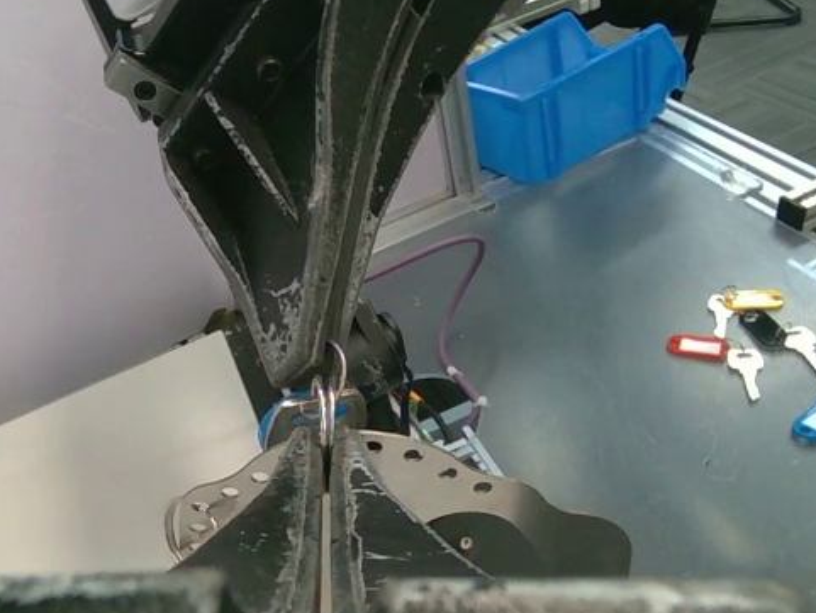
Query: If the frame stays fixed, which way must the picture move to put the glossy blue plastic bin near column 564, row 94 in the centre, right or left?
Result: Left
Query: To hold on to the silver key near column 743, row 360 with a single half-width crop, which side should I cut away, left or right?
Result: Left
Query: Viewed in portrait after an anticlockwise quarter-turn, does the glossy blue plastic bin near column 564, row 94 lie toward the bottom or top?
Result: Top
